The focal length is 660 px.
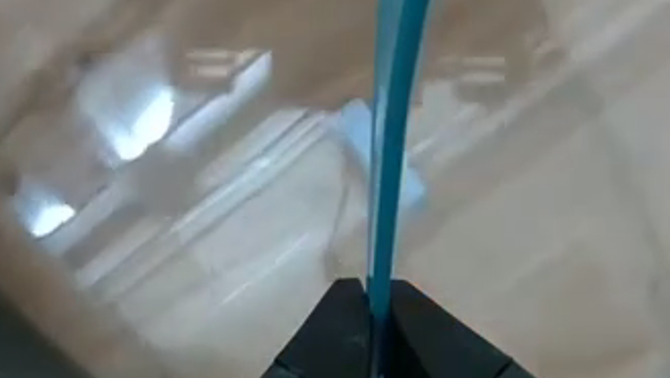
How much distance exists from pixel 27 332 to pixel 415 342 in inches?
6.29

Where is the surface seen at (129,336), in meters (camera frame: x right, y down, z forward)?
(-0.064, 0.046, 0.202)

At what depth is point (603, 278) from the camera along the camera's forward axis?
0.641 feet

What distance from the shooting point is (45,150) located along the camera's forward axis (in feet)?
0.585

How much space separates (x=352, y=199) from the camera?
0.184m

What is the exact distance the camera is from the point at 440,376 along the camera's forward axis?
7.1 cm

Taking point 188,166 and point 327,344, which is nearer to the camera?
point 327,344

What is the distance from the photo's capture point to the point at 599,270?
7.65 inches

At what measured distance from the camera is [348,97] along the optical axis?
6.80 inches

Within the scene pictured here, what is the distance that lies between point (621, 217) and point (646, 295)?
28 mm

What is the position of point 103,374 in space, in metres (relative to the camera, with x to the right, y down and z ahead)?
(-0.075, 0.060, 0.208)

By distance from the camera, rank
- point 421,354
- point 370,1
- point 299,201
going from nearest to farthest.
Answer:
point 421,354, point 370,1, point 299,201

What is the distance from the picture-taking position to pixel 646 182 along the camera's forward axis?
7.22 inches

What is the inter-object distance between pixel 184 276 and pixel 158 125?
0.153 feet

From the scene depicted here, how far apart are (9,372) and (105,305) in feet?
0.108

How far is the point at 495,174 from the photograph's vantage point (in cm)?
18.2

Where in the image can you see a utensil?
(409, 50)

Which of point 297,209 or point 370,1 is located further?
point 297,209
